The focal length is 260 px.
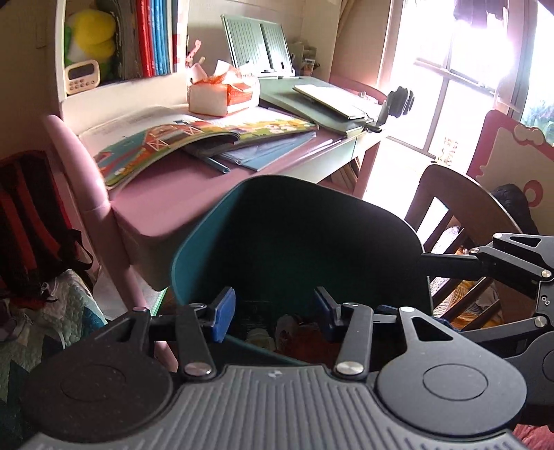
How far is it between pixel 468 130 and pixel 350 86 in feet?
6.376

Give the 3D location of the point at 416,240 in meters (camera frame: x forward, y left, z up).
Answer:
(0.270, -0.165, -0.010)

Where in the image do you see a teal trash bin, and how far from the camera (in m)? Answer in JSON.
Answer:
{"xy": [277, 242], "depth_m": 0.364}

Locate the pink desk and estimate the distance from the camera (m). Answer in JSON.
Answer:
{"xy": [166, 194], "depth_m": 0.271}

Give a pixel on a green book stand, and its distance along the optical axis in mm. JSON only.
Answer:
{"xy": [260, 45], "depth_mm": 713}

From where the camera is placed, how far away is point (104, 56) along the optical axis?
36.6 cm

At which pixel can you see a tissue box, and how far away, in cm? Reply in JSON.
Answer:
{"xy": [222, 93], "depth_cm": 41.1}

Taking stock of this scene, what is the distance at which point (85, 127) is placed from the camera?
0.384 m

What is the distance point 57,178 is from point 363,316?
2.352 ft

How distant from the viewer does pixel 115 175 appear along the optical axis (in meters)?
0.251

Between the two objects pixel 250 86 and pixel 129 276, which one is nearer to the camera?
pixel 129 276

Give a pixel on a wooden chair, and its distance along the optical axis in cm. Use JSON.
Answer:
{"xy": [461, 194], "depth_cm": 38.2}

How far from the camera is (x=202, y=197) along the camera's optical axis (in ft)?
0.909

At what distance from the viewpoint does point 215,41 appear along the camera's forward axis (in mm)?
659

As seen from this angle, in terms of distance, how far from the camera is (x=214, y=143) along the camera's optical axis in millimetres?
333

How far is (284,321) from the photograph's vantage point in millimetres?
448

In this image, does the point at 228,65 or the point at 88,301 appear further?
the point at 88,301

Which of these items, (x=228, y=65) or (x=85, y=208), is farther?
(x=228, y=65)

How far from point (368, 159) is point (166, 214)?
1.141 metres

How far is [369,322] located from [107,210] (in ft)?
0.886

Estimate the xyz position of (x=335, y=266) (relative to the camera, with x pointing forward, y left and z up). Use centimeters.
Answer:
(36.4, -8.7, -4.9)

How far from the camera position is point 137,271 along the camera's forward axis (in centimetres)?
28.9

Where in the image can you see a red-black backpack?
(31, 222)
